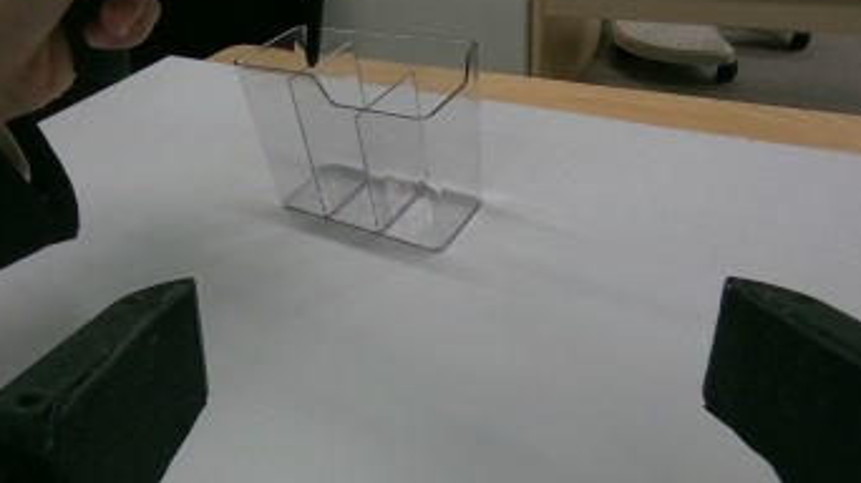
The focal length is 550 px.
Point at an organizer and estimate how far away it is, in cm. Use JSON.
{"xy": [366, 119], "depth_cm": 27.7}
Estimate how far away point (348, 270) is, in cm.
31.6
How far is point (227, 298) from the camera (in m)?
0.312
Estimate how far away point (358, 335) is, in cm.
27.7
